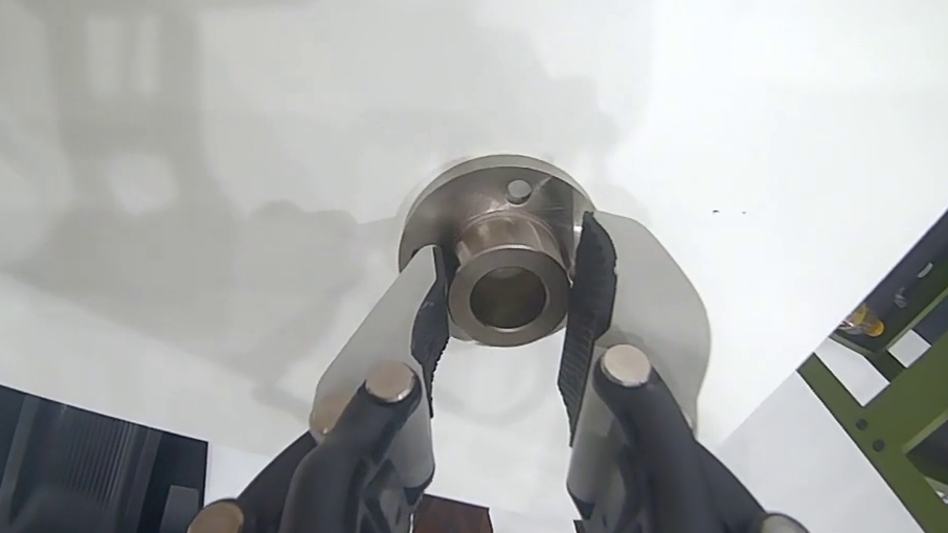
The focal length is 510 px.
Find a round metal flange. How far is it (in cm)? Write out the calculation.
Location: (505, 214)
Edge pixels: (469, 338), (511, 156)
Size in pixels = sqrt((511 - 469)**2 + (338 - 156)**2) = 187 px
Physical size ~ 4.6 cm
Depth = focal length * physical size / size in pixels = 510 * 4.6 / 187 = 12.5 cm
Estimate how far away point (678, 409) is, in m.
0.080
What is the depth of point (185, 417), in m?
0.167
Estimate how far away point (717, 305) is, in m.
0.156
